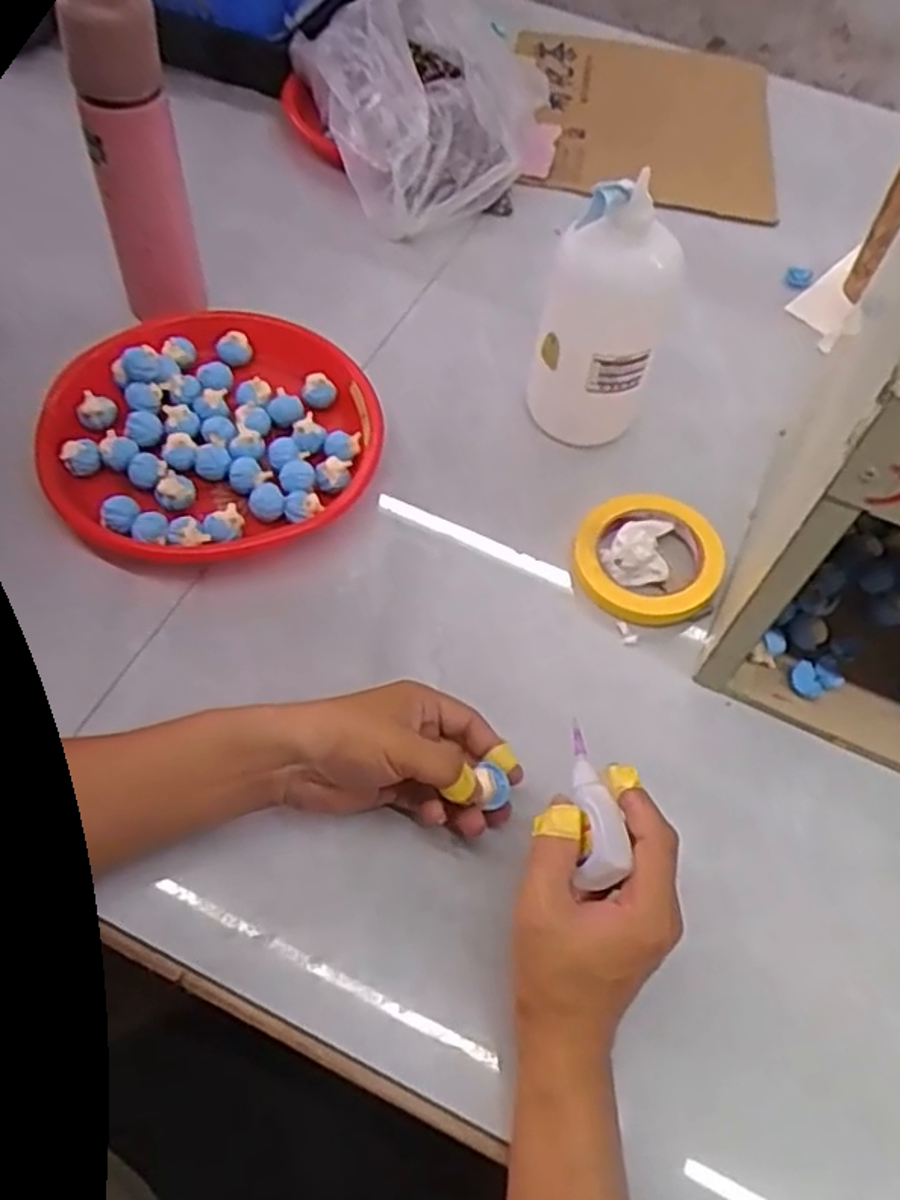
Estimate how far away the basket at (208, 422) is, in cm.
68.7
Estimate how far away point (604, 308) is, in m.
0.630
